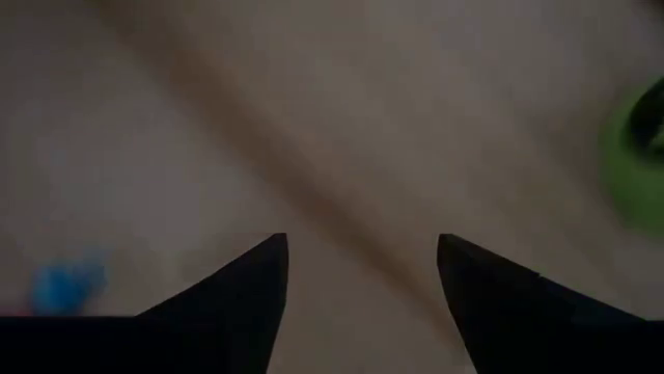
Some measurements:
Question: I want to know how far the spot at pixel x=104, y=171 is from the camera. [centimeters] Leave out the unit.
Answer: 18.6

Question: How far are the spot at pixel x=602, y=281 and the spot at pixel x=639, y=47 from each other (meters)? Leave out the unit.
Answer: 0.151

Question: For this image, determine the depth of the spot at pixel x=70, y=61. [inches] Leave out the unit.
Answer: 7.4

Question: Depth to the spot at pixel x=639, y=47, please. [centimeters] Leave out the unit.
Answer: 21.5

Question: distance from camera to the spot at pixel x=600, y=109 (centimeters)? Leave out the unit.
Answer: 21.0

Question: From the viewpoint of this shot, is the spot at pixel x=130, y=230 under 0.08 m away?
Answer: No

